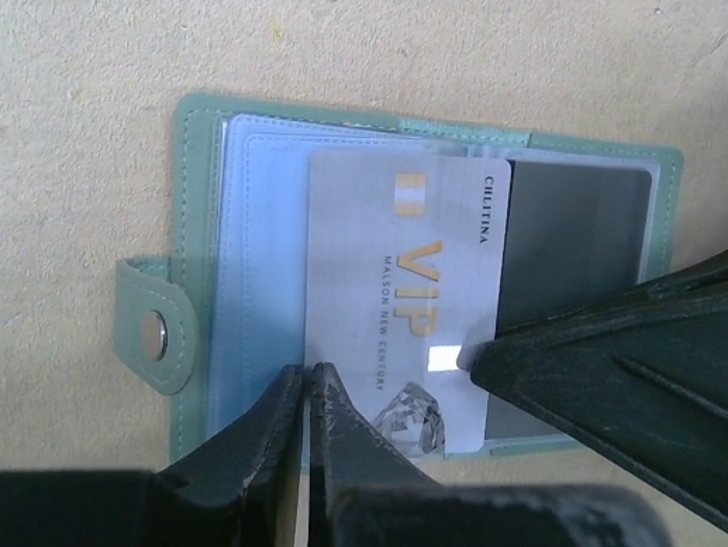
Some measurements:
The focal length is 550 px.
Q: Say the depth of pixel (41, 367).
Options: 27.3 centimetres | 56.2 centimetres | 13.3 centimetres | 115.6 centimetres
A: 13.3 centimetres
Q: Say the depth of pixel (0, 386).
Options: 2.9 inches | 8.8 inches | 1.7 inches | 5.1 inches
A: 5.1 inches
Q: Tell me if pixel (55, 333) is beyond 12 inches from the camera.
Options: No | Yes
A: No
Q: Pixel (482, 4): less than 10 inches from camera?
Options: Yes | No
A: Yes
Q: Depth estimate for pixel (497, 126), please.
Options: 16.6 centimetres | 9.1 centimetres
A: 16.6 centimetres
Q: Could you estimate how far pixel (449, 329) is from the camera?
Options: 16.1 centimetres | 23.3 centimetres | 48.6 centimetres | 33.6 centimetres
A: 16.1 centimetres
